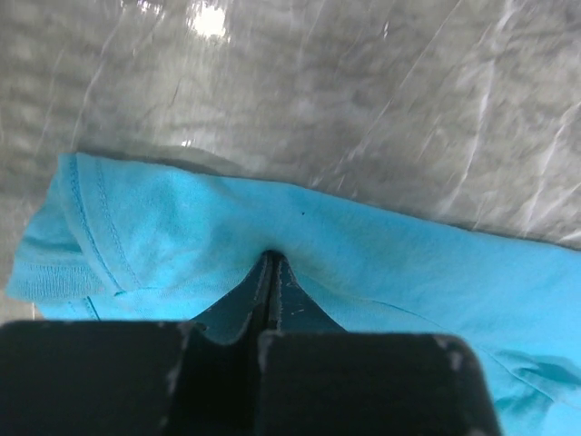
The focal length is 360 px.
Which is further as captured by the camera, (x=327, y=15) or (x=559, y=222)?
(x=559, y=222)

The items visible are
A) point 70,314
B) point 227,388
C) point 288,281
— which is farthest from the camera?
point 70,314

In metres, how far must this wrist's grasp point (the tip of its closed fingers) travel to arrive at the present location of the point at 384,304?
0.056

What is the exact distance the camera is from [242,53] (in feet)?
0.386

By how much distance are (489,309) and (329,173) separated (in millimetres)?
104

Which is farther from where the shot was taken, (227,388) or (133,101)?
(133,101)

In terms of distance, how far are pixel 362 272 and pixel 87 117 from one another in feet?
0.400

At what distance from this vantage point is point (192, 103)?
124mm

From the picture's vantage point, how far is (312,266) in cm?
15.0

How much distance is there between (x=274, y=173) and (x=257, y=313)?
66 mm

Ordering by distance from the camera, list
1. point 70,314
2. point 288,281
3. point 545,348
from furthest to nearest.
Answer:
1. point 545,348
2. point 70,314
3. point 288,281

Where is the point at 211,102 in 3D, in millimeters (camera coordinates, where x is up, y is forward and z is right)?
(41, 124, -27)

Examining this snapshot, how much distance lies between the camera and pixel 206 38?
0.115 m

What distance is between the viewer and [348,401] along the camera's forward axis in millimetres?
30

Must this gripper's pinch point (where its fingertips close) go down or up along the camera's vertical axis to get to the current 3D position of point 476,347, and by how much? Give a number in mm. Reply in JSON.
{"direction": "down", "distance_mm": 46}

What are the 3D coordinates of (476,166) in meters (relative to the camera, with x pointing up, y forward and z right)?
(0.021, 0.140, 0.074)

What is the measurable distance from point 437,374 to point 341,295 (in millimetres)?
130

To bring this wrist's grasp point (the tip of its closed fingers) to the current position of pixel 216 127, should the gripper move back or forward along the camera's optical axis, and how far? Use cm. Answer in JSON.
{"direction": "back", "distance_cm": 2.1}

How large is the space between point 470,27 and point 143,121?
0.383 ft

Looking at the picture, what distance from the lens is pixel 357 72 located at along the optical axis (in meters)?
0.122

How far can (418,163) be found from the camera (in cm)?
13.8

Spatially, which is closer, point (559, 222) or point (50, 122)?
point (50, 122)

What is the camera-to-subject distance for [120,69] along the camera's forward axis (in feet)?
0.386

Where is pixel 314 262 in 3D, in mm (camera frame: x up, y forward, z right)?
(-17, 149, 11)

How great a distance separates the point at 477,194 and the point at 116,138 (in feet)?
0.468

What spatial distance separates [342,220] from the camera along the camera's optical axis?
0.144 m

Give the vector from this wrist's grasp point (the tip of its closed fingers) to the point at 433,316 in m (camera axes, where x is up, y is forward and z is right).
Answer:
(-0.028, 0.018, 0.074)
